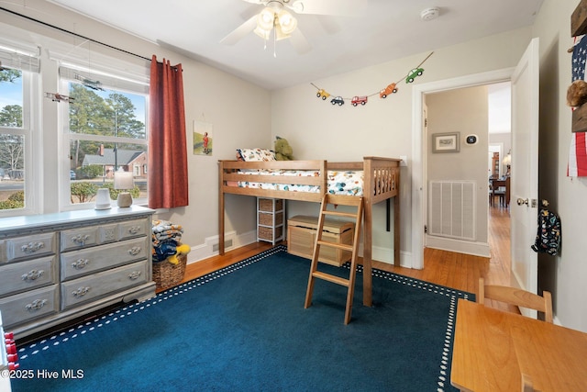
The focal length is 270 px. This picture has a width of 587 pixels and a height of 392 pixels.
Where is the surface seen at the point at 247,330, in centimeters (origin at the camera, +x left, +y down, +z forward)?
(33, 95, 188)

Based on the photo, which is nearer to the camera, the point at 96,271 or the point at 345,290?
the point at 96,271

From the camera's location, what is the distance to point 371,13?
86.2 inches

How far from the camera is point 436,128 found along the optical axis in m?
3.86

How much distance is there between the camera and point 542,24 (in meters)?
2.08

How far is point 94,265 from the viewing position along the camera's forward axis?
2.00 metres

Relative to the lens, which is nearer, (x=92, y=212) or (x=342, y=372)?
(x=342, y=372)

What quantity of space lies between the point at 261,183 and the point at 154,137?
3.94 feet

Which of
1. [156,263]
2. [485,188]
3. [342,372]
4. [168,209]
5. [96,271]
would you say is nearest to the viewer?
[342,372]

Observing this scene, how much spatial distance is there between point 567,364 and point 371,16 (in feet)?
8.09

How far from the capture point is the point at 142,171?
9.27ft

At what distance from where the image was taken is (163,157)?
2.82 m

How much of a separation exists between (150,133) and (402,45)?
2729 millimetres

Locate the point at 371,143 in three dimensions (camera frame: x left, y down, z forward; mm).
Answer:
(-983, -655, 3348)

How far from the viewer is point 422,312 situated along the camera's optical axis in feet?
6.84

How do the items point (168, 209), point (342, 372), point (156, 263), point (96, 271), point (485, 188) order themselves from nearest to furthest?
point (342, 372) → point (96, 271) → point (156, 263) → point (168, 209) → point (485, 188)

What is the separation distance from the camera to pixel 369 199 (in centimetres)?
228

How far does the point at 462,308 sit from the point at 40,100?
3.13 m

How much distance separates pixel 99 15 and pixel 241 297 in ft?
8.93

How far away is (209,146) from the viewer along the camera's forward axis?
3379 millimetres

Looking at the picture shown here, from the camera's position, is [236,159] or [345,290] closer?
[345,290]

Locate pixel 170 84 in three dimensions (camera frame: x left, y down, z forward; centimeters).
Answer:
(131, -118, 283)

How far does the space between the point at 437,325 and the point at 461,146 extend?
8.88 ft
